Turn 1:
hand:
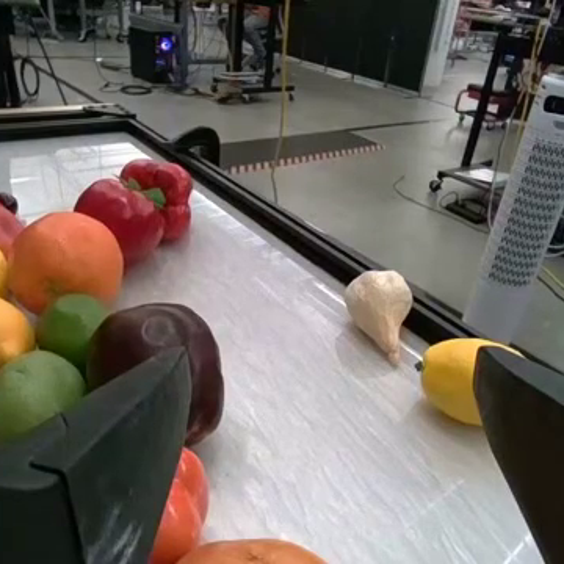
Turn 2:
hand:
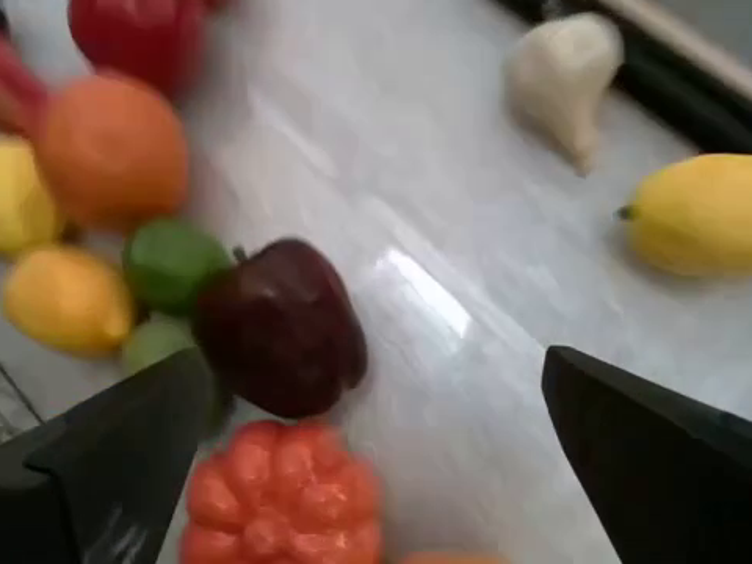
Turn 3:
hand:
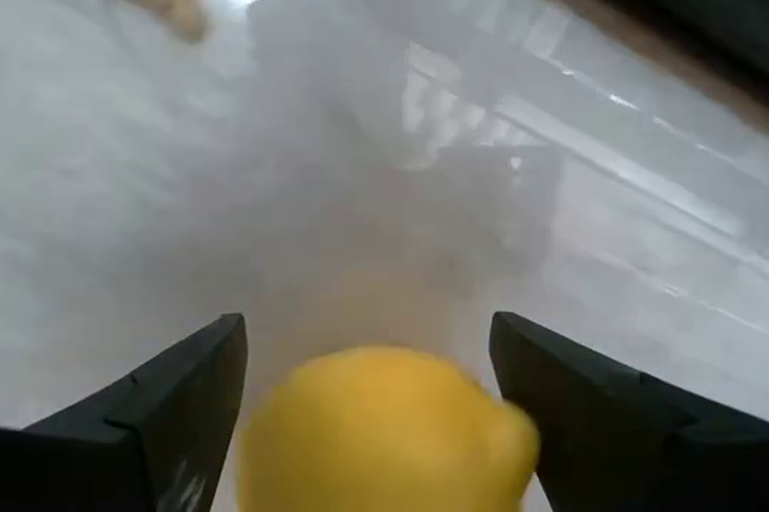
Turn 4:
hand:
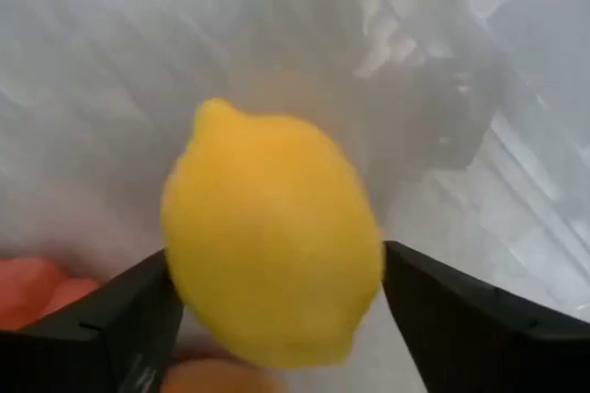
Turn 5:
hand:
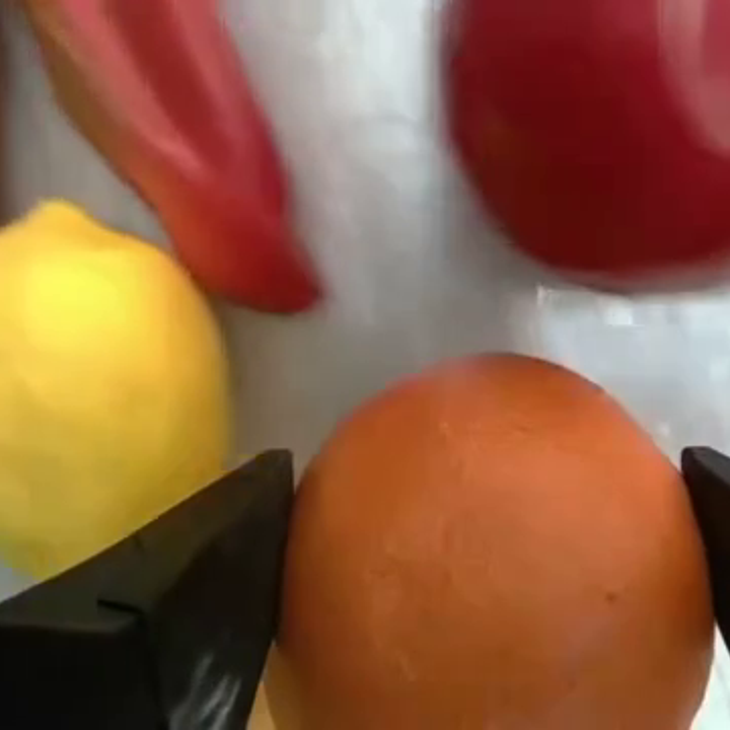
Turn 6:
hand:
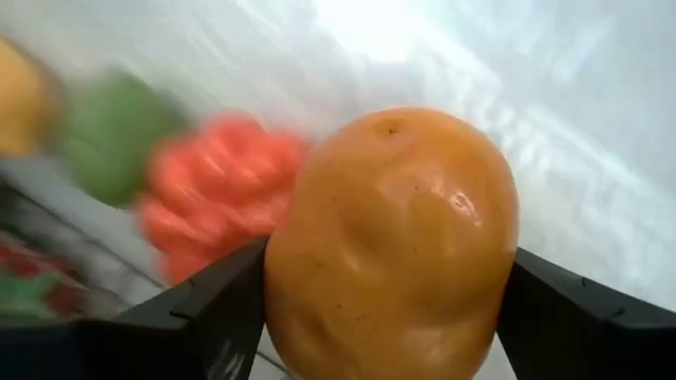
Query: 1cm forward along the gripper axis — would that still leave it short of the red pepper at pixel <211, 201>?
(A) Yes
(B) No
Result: (A) Yes
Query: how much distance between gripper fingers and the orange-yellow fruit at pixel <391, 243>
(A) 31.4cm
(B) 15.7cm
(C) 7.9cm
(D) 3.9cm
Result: (D) 3.9cm
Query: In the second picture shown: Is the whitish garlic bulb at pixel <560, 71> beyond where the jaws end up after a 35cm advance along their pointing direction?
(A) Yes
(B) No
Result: (B) No
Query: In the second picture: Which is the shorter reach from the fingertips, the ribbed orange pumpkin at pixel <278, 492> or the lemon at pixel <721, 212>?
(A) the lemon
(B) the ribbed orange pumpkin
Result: (B) the ribbed orange pumpkin
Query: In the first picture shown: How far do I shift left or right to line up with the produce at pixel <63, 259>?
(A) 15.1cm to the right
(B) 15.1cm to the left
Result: (B) 15.1cm to the left
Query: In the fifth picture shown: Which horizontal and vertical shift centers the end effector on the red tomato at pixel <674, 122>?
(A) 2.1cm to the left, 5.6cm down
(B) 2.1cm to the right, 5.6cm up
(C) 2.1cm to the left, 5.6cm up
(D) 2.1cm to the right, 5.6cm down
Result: (B) 2.1cm to the right, 5.6cm up
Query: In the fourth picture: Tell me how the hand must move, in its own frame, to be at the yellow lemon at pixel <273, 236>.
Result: 0.5cm to the left, 1.6cm up, 1.8cm back.
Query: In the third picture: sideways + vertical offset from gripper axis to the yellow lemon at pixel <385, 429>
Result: 0.1cm to the right, 0.7cm down.
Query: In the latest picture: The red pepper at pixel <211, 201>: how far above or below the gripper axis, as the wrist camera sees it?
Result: 0.5cm up.
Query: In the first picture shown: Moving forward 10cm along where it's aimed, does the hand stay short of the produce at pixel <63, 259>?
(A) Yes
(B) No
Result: (A) Yes
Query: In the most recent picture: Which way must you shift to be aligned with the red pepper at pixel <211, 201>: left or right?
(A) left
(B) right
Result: (A) left
